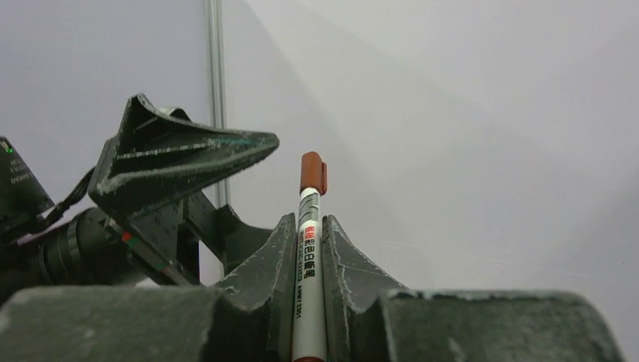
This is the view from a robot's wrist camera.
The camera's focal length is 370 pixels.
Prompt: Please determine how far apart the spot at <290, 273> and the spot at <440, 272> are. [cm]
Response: Somewhere around 73.0 cm.

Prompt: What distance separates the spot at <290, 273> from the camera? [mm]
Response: It's roughly 87 mm from the lens.

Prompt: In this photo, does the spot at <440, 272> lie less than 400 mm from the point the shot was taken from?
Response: Nope.

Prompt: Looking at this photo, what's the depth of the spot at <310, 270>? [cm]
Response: About 11.0 cm from the camera.

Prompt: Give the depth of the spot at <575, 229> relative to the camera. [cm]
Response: The depth is 62.7 cm.

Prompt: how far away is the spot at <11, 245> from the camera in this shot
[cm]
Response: 21.3 cm from the camera.

